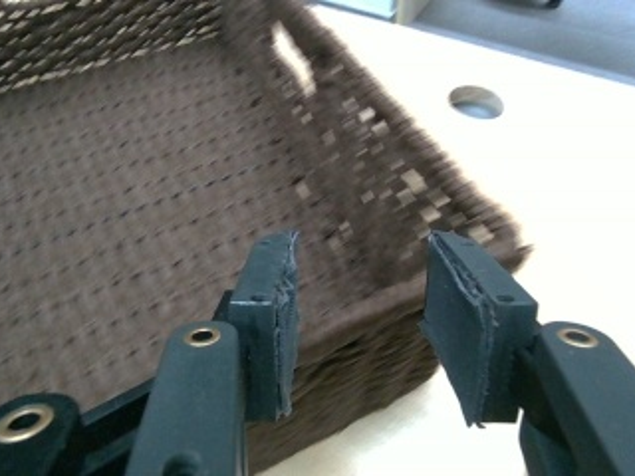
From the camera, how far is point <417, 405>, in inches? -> It's about 8.6 in away.
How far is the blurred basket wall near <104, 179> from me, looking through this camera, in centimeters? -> 30.7 cm.
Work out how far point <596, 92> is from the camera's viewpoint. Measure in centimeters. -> 36.6 cm, roughly.
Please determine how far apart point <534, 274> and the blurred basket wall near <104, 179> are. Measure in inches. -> Close to 11.6 in.
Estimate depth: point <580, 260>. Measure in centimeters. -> Close to 26.6 cm.
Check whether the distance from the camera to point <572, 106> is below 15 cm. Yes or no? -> No
